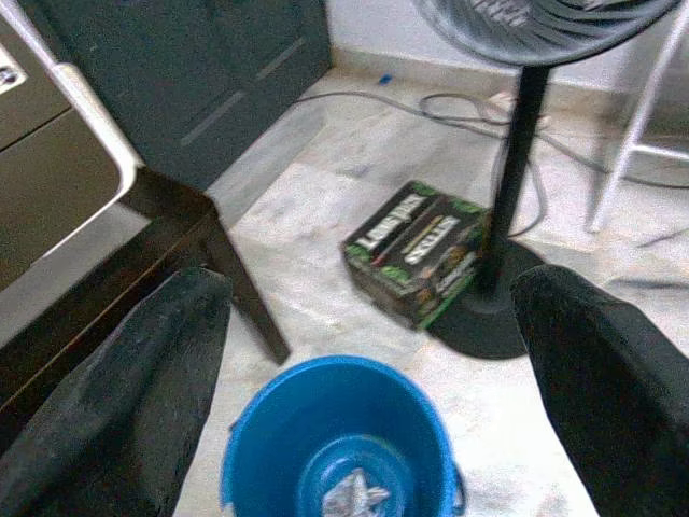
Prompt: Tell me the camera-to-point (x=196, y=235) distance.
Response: Approximately 524 mm.

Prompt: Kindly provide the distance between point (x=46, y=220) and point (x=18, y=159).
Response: Approximately 52 mm.

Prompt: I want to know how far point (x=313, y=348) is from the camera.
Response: Approximately 860 mm.

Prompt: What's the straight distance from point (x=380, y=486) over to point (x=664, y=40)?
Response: Approximately 1064 mm.

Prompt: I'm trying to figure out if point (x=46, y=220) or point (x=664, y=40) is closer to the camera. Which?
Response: Point (x=46, y=220).

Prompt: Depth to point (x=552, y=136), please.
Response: Approximately 1096 mm.

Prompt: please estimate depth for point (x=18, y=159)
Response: Approximately 351 mm.

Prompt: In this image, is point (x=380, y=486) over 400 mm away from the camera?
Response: Yes.

